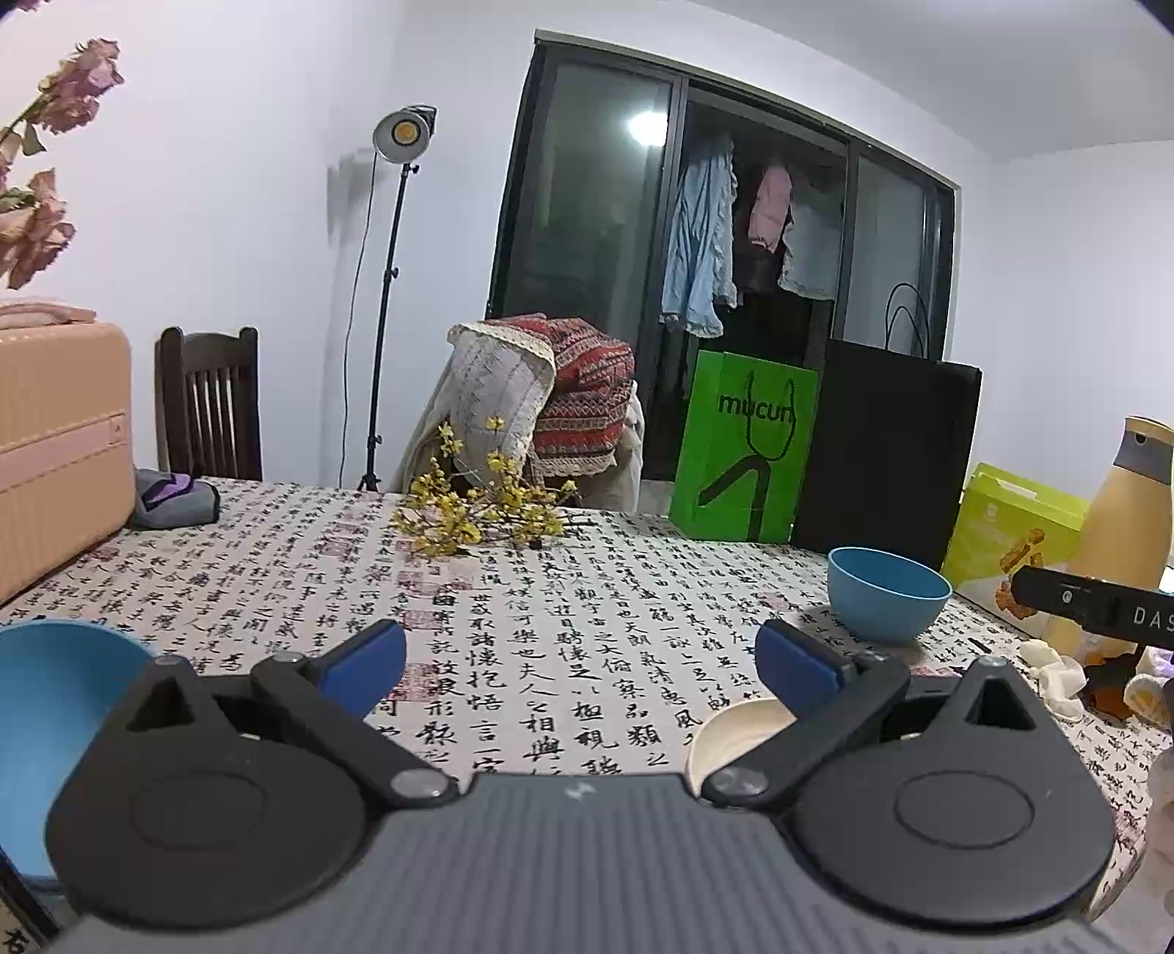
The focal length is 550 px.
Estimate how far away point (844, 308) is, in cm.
243.9
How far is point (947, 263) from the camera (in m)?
2.425
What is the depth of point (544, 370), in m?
1.227
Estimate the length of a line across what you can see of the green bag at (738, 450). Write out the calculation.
True size ≈ 19.7 cm
Edge pixels: (683, 440), (805, 462)
Apparent size = √((805 − 683)² + (462 − 440)²) = 124 px
